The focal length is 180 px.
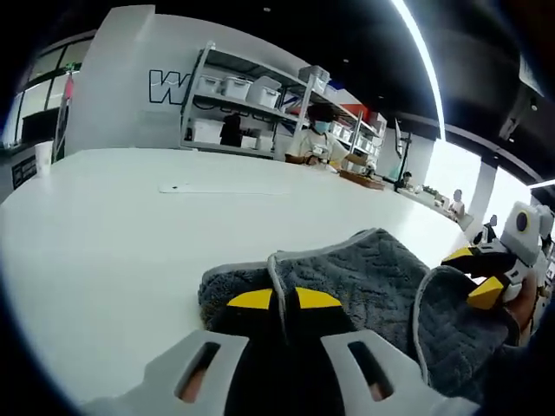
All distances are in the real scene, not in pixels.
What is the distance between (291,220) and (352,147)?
3.516m

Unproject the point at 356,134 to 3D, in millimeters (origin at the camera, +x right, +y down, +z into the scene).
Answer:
(1510, -1451, 3200)

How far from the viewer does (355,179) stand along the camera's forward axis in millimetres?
1172

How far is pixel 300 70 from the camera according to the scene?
235.2cm

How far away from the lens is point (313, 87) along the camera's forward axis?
2250mm

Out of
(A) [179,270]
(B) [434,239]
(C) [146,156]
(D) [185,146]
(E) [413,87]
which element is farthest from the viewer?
(E) [413,87]

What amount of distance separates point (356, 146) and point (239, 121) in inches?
96.96

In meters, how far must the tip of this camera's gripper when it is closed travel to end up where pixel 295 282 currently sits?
0.015

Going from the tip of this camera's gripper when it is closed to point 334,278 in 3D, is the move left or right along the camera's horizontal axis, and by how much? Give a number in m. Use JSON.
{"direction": "right", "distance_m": 0.049}

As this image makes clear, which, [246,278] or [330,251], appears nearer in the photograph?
[246,278]

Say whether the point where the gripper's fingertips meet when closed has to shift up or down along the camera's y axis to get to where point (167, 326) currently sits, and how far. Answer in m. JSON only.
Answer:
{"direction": "down", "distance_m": 0.025}

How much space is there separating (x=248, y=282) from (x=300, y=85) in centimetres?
276.7

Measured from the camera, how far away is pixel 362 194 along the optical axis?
0.750 m

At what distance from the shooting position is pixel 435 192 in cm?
259.2

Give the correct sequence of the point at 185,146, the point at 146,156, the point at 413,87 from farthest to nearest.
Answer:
the point at 413,87
the point at 185,146
the point at 146,156

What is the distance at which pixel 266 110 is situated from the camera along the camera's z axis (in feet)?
6.578

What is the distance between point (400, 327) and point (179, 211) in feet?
0.921

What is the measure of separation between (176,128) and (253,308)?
2.101 metres

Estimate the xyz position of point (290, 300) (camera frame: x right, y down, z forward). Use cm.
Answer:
(0.6, 5.7, 10.2)

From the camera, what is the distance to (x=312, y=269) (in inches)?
5.93

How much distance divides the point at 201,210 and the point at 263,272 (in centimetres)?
16.5

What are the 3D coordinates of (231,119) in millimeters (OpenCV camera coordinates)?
(-643, -1178, 2167)

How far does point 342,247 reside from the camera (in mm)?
191

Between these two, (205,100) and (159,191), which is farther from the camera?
(205,100)

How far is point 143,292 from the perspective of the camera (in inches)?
3.79

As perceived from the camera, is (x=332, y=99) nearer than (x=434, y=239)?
No

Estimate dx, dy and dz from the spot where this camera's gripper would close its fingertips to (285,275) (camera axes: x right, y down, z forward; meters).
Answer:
(0.006, 0.000, 0.007)
